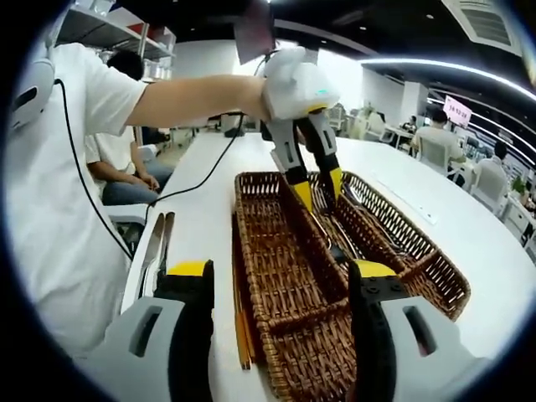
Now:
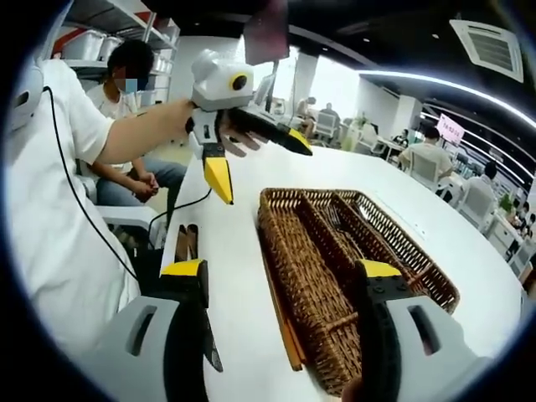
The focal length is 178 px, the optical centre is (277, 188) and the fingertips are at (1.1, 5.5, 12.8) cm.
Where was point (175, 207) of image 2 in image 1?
[160, 197]
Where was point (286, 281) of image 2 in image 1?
[249, 269]
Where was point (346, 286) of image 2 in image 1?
[322, 276]
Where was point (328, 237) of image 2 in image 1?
[306, 222]
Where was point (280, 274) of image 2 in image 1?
[246, 261]
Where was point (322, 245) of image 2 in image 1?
[299, 231]
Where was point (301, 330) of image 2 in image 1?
[253, 323]
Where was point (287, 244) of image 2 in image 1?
[259, 229]
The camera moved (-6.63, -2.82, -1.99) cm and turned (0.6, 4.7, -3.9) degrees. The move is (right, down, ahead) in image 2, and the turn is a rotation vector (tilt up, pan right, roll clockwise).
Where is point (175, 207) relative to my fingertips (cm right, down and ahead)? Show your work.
Match in image 1: (160, 197)
Lens distortion: too large to triangulate
Depth ≈ 29.9 cm
Right of the camera ≈ -19.5 cm
Down from the camera ≈ 3.5 cm
Offset = (right, down, depth) − fingertips = (-19.5, 3.5, 29.9) − (1.1, 5.5, 12.8) = (-20.6, -2.0, 17.1) cm
Is that point where the fingertips would close? no
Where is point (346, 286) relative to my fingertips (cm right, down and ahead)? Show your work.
Match in image 1: (322, 276)
Lens distortion: too large to triangulate
Depth ≈ 20.3 cm
Right of the camera ≈ 9.3 cm
Down from the camera ≈ 13.2 cm
Offset = (right, down, depth) − fingertips = (9.3, 13.2, 20.3) − (1.1, 5.5, 12.8) = (8.2, 7.7, 7.5) cm
Is that point where the fingertips would close? no
